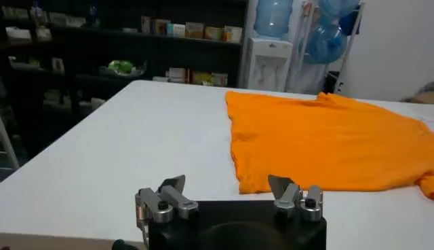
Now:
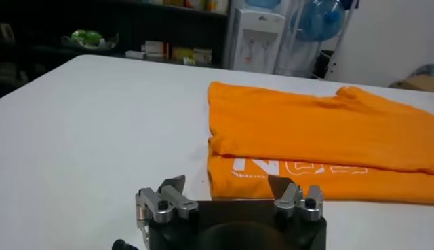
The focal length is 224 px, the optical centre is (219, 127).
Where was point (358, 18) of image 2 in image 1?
[361, 42]
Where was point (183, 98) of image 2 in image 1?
[213, 109]
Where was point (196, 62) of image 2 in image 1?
[214, 85]
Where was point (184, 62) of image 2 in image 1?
[204, 85]
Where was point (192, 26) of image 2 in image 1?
[210, 54]
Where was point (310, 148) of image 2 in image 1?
[305, 138]
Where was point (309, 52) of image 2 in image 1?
[317, 74]
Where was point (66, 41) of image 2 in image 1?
[104, 70]
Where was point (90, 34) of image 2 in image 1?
[123, 63]
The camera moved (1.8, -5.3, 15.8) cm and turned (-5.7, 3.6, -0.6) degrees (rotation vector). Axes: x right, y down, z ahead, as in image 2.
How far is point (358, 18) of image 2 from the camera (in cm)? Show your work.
In image 1: (361, 42)
Lens distortion: small
With the camera's turn undone = (361, 42) rotated by (5.7, -3.6, 0.6) degrees = (349, 21)
Parallax in x = 349 - 358 = -9 px, too small to triangulate
Estimated depth ≈ 177.0 cm
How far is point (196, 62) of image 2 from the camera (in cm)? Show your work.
In image 1: (214, 85)
Lens distortion: small
With the camera's turn undone = (214, 85) rotated by (5.7, -3.6, 0.6) degrees = (200, 61)
Parallax in x = 200 - 196 = 4 px, too small to triangulate
Estimated depth ≈ 174.5 cm
